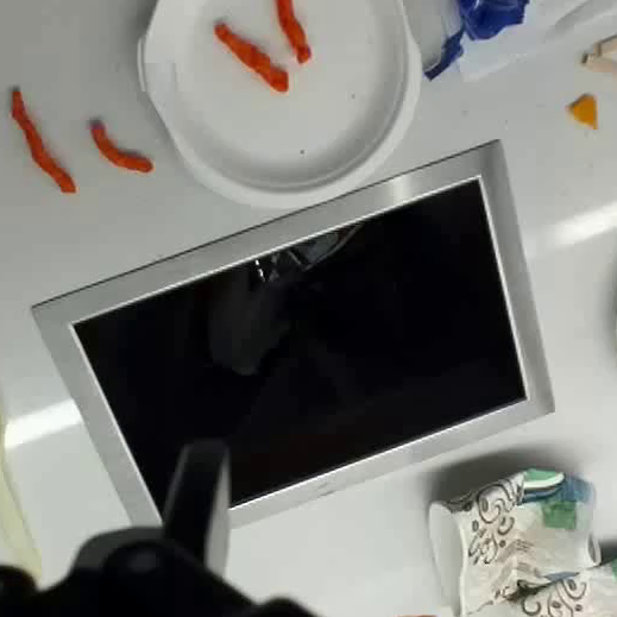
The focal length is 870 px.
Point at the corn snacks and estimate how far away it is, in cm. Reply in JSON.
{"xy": [252, 56], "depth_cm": 45.9}
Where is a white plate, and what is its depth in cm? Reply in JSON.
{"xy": [348, 126], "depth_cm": 48.6}
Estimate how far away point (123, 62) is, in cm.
45.7
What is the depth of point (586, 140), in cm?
51.1
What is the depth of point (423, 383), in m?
0.57
